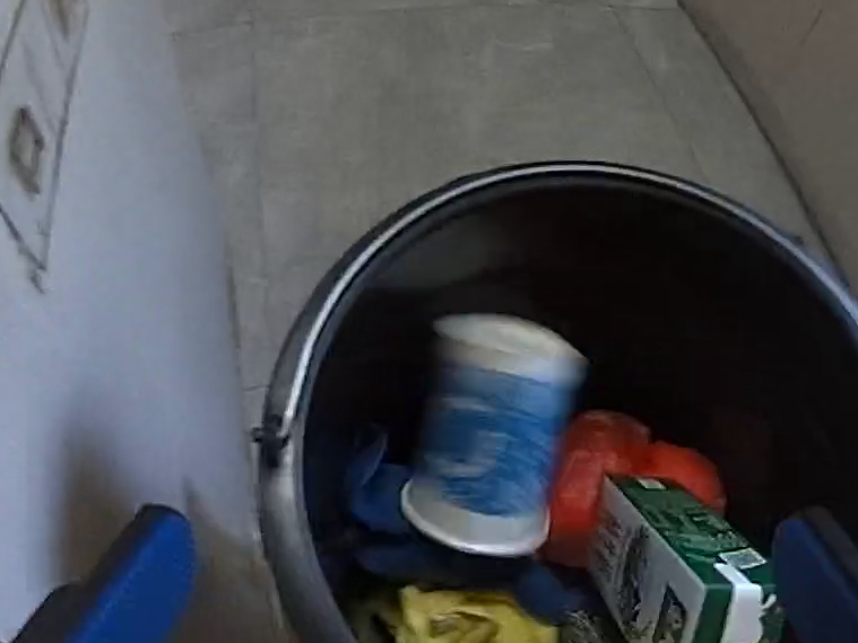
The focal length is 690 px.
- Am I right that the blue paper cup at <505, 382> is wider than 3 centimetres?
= Yes
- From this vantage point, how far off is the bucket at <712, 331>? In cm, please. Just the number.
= 30.4
